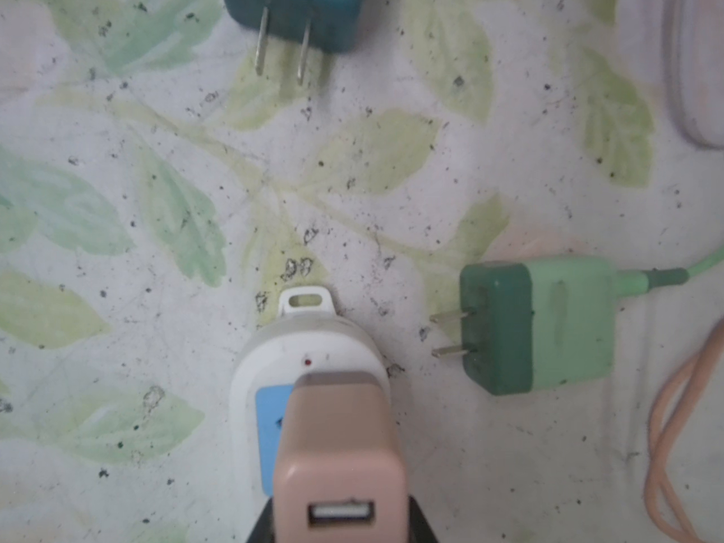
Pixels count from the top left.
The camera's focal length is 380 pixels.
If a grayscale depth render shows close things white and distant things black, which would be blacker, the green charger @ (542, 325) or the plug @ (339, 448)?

the green charger

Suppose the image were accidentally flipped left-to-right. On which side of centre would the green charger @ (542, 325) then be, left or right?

left

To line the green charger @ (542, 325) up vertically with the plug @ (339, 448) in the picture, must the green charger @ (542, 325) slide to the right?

no

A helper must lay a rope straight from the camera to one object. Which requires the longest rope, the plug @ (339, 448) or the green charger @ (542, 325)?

the green charger

